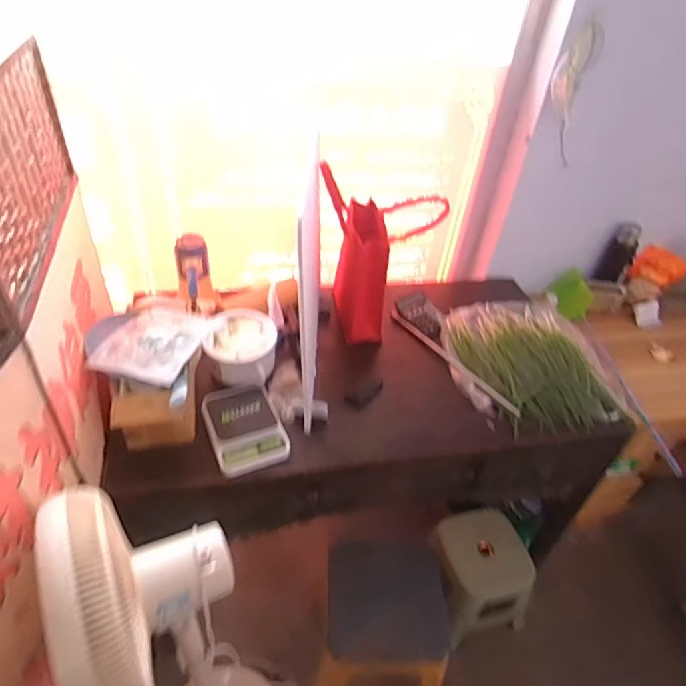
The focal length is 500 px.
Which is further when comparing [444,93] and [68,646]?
[444,93]

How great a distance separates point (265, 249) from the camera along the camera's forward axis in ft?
5.219

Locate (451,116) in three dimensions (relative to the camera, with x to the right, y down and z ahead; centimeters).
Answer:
(31.3, -65.6, 144.3)

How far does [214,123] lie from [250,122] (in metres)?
0.114

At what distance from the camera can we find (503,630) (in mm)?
1527

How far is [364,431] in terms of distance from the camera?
1.140 metres

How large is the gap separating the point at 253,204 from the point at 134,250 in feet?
1.259

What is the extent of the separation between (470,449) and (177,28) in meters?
1.279

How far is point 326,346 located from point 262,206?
48.9 cm

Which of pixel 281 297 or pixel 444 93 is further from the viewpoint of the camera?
pixel 444 93

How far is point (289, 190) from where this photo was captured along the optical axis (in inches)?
59.43

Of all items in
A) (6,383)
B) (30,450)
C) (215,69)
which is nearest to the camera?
(6,383)

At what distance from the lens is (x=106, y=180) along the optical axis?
1.384 meters

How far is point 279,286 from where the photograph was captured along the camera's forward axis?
1.288 metres

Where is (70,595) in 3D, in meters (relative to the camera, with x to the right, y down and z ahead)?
(-0.308, 0.285, 0.564)

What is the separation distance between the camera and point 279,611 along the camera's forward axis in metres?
1.729

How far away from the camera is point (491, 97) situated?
4.467ft

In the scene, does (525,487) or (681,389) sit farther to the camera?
(681,389)

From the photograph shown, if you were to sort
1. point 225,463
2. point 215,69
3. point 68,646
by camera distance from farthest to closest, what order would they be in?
point 215,69 → point 225,463 → point 68,646

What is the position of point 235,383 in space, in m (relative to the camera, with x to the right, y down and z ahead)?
(-0.241, 0.092, 1.118)

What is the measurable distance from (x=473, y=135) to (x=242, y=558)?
5.348 ft

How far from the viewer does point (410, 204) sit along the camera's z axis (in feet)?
5.107

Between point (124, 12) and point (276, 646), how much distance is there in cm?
189.2
